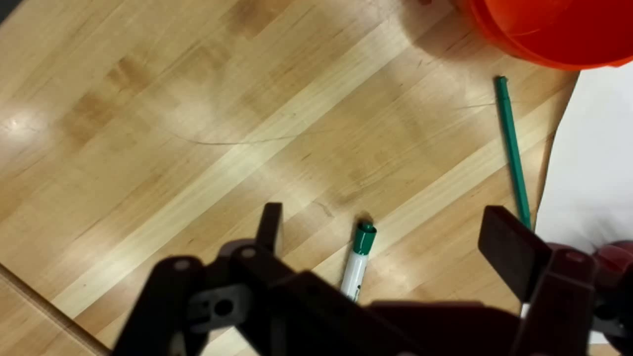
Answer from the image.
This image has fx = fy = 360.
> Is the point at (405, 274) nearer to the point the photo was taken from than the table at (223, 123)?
no
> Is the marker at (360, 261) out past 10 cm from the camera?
yes
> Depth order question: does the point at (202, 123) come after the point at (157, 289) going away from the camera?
yes
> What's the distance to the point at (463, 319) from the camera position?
8.9 cm
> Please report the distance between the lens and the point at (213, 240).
32.5 cm
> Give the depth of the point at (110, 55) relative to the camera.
27.3 cm
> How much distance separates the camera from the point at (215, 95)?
28.5 cm
